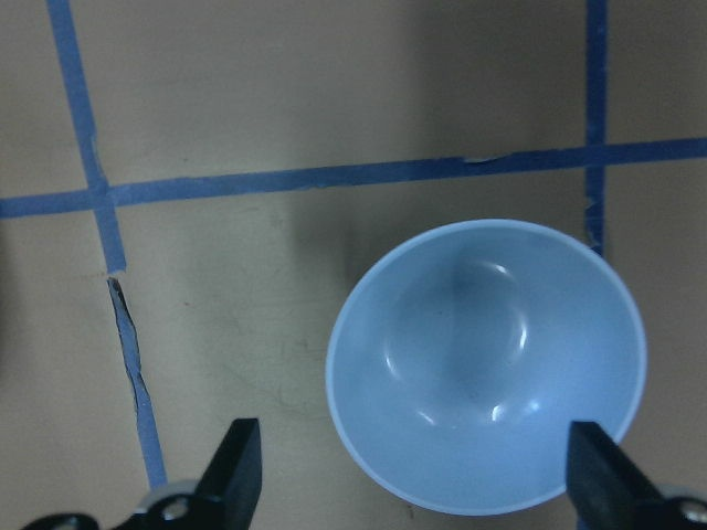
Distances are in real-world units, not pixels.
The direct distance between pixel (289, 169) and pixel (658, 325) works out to 20.9 cm.
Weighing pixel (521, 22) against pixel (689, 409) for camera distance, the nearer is pixel (521, 22).
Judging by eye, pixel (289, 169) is 24.5 cm from the camera.
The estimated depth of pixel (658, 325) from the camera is 27.1 cm.
